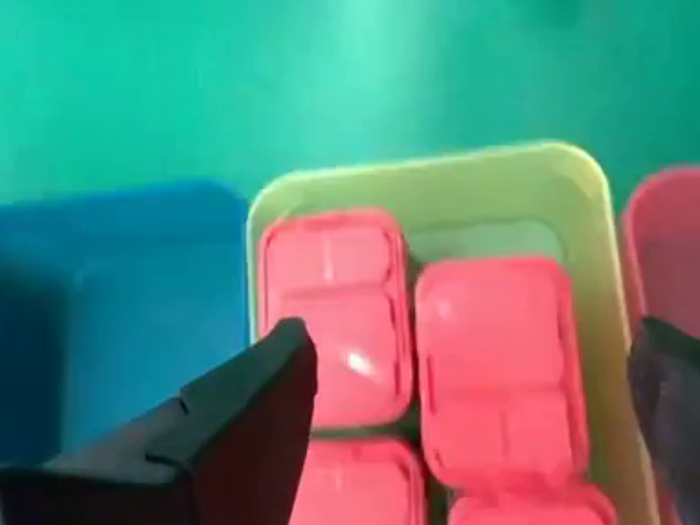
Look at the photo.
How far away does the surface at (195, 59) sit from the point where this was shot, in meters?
About 0.309 m from the camera.
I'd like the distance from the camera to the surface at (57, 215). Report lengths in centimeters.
About 24.5 cm from the camera.
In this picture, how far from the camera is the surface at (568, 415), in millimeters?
It's roughly 164 mm from the lens.
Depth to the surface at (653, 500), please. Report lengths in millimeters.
Estimated at 173 mm.
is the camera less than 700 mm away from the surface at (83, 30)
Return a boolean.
True
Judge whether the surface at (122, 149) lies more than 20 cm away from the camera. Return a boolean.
True
